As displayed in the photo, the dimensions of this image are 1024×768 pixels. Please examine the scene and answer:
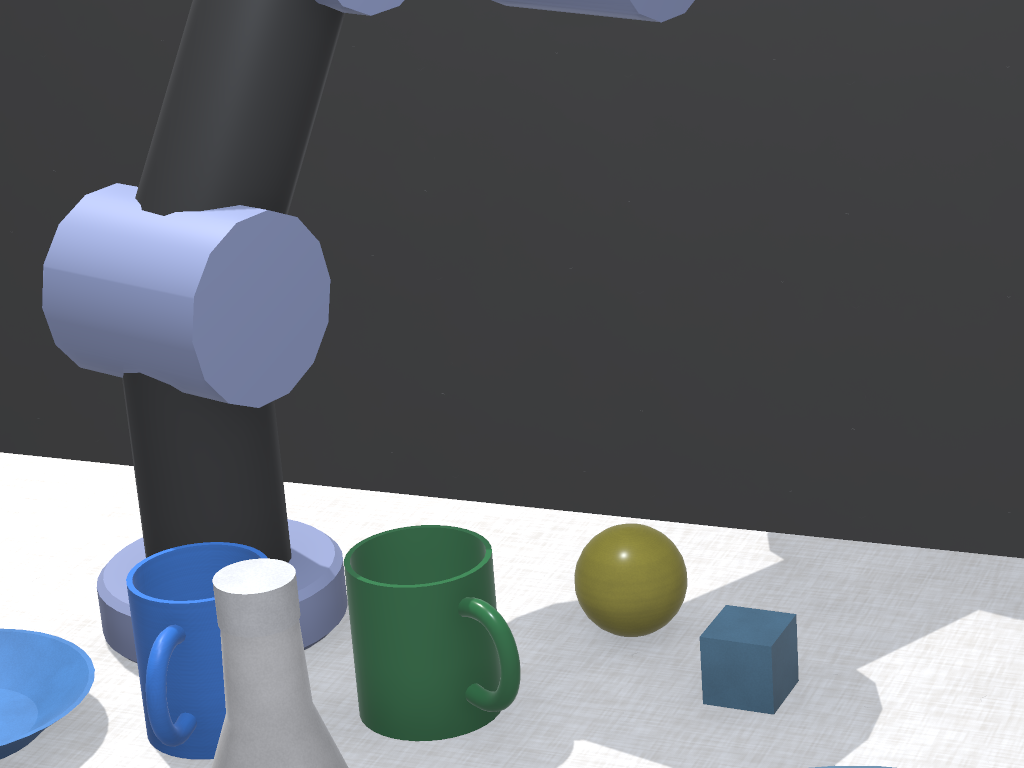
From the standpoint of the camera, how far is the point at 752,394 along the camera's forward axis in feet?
5.334

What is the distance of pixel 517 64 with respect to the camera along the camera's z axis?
160.8 cm

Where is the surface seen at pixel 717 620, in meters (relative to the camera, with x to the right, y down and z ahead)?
(0.103, 0.119, 1.318)

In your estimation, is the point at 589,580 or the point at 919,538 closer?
the point at 589,580

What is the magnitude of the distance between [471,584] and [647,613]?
12.3 centimetres

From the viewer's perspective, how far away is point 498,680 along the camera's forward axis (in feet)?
4.325

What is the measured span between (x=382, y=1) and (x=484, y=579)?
31.4 centimetres

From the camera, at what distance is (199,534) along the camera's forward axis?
1.385m

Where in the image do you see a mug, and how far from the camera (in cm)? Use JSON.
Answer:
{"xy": [428, 633], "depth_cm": 128.0}

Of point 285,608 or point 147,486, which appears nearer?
point 285,608

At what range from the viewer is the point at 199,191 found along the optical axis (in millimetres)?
1343

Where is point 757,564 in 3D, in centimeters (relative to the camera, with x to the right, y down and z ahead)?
(13.7, 10.1, 146.5)

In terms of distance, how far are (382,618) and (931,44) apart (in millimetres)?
485

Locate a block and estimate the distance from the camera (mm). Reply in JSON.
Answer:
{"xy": [749, 659], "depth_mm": 1295}

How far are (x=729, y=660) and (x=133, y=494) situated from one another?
1.562ft

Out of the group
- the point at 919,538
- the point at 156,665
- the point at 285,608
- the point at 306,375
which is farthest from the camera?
the point at 306,375

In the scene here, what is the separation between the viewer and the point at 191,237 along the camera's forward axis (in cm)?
132.3

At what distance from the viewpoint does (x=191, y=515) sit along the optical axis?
138.2 centimetres

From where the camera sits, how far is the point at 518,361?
5.522 ft
